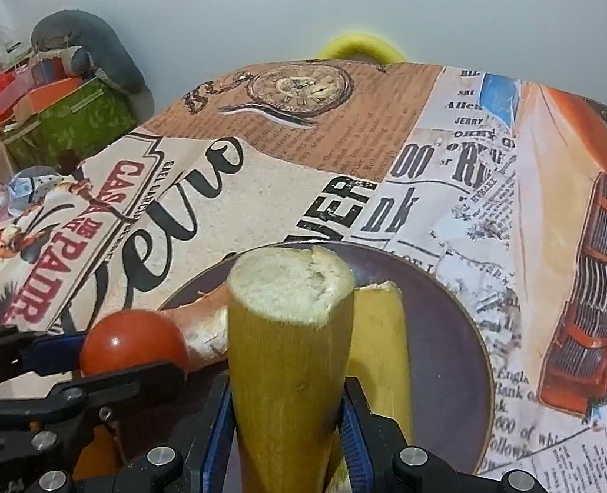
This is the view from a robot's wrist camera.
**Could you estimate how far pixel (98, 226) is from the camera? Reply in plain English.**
31.3 centimeters, roughly.

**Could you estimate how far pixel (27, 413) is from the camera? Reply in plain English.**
7.5 centimeters, roughly.

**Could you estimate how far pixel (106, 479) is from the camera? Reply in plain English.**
6.0 centimeters, roughly.

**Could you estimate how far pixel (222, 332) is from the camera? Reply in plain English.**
18.3 centimeters, roughly.

